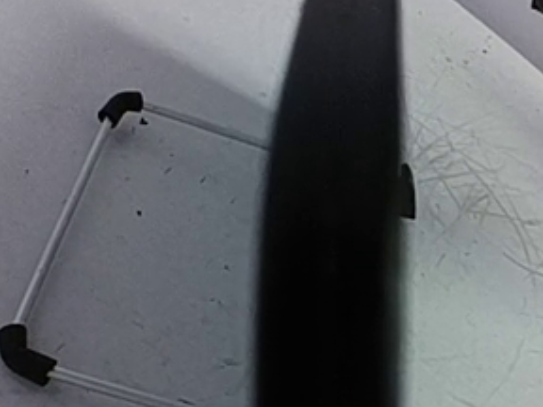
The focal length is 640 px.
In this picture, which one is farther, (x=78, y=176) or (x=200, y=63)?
(x=200, y=63)

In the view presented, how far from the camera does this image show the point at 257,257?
29.6 cm

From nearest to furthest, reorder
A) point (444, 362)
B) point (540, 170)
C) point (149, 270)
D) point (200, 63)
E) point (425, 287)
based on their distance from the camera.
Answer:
point (149, 270), point (444, 362), point (425, 287), point (200, 63), point (540, 170)

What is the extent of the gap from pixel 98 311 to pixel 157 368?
0.033 m

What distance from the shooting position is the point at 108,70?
0.351 metres

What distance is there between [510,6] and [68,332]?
60.2cm

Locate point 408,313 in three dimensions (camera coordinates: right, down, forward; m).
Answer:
(0.070, 0.056, 0.321)

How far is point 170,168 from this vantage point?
32.0 centimetres

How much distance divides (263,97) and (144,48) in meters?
0.079

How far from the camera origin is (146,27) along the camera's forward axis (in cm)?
39.3

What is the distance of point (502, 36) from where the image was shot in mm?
675

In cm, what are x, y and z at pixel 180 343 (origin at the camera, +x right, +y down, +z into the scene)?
(-3.8, 5.6, 25.5)

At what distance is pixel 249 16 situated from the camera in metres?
0.456

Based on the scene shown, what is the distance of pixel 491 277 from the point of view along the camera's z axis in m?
0.371

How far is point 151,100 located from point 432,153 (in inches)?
7.79

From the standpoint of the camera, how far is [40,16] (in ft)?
1.180

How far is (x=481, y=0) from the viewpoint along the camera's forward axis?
66.8 centimetres

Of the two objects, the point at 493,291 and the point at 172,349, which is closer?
the point at 172,349

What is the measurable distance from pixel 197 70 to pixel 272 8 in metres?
0.124

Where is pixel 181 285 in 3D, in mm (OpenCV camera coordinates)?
(-39, 35, 275)

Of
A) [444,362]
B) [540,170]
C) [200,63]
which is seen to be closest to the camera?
[444,362]

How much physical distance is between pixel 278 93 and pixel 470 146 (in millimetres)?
161

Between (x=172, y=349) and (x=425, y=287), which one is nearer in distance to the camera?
(x=172, y=349)
